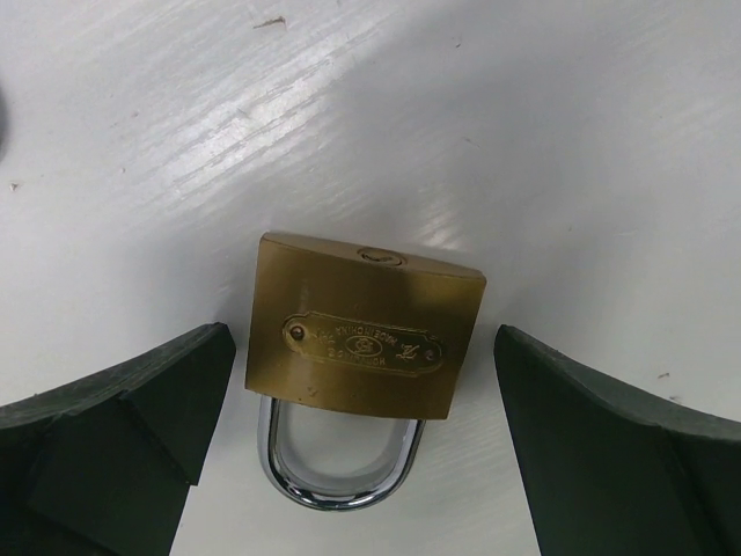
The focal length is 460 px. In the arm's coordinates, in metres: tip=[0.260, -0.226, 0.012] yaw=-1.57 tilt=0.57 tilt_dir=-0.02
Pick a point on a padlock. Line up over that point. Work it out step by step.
Padlock: pixel (361, 329)
Going straight down, the gripper lands at: (361, 331)
Error right in the image ≈ 0.000 m
Error up in the image ≈ 0.008 m
Image right, in the arm's axes = (cos(yaw), sin(yaw)) = (cos(-1.57), sin(-1.57)) = (0.001, -1.000)
Image up, in the arm's axes = (-sin(yaw), cos(yaw)) = (1.000, 0.001)
Move = error right × image right + error up × image up = 0.000 × (0.001, -1.000) + 0.008 × (1.000, 0.001) = (0.008, 0.000) m
Goal = tip + move = (0.260, -0.226) + (0.008, 0.000) = (0.268, -0.226) m
Distance to move = √(0.008² + 0.000²) = 0.008 m
Lined up before moving (within 0.02 m)? 0.008 < 0.02, so yes
